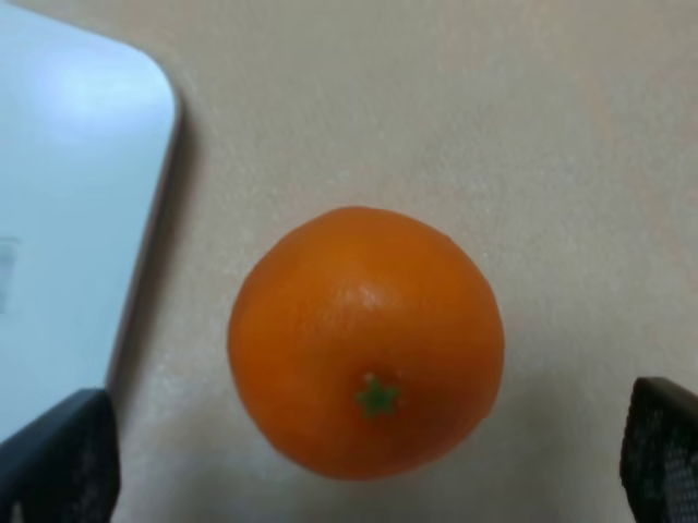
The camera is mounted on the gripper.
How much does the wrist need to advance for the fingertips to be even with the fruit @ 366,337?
0.028m
